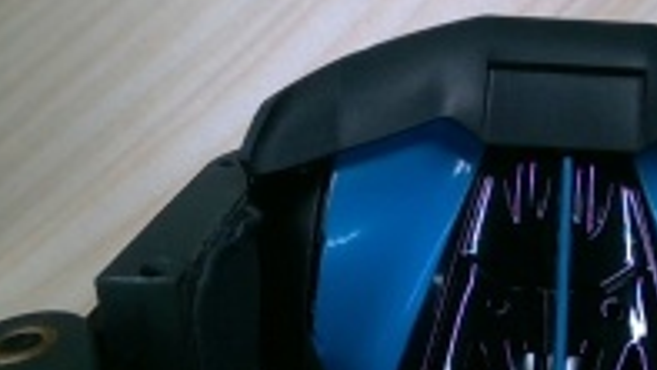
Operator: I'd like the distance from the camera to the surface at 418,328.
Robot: 7.9 centimeters
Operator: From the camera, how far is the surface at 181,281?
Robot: 7.2 centimeters
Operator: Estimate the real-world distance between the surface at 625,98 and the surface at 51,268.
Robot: 12.6 centimeters
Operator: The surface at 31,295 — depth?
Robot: 15.9 centimeters
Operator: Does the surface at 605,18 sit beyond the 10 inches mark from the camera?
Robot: No
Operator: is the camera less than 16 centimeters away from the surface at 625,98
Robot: Yes
